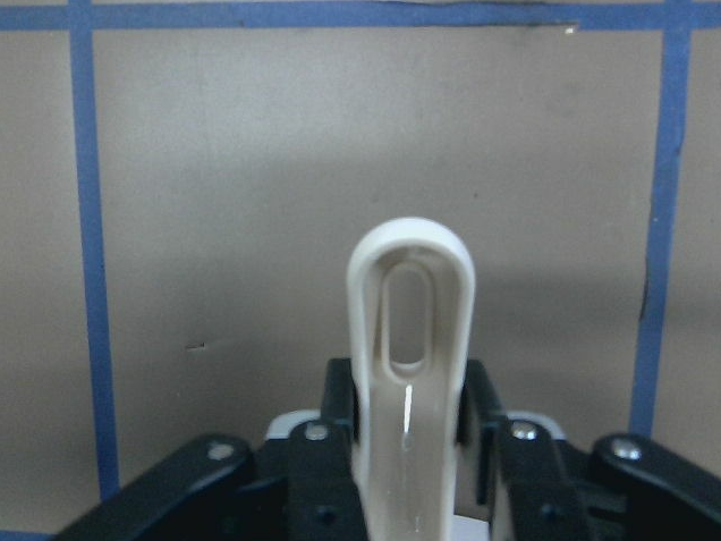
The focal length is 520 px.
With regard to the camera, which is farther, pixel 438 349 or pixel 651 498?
pixel 438 349

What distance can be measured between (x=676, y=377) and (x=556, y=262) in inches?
2.79

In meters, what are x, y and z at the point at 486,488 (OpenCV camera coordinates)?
(0.028, 0.049, 0.118)

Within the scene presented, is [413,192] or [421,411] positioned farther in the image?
[413,192]

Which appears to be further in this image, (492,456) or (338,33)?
(338,33)

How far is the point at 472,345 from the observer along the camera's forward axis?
22.6cm

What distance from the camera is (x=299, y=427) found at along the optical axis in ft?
0.362

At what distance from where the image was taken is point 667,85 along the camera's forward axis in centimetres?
20.7

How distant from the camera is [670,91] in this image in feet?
0.678

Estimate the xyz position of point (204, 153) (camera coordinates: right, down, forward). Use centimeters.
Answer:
(-6.7, -5.1, 22.7)

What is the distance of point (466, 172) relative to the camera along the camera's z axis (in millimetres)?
219

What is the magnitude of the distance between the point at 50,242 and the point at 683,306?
0.907ft

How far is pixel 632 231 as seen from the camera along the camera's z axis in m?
0.214

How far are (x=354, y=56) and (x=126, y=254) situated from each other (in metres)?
0.132

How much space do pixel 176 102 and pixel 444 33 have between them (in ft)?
0.384

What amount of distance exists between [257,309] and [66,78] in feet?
0.429

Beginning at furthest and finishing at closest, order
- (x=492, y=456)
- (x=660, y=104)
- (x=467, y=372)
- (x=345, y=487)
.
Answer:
(x=660, y=104)
(x=467, y=372)
(x=492, y=456)
(x=345, y=487)

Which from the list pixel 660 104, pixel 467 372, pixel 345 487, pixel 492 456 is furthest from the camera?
pixel 660 104

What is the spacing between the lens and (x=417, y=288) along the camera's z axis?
0.742 feet

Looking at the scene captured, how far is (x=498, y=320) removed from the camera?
0.223m

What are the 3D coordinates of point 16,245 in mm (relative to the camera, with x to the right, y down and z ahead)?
(-157, -11, 239)

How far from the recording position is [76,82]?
22.9cm

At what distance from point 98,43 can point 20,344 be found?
5.55 inches
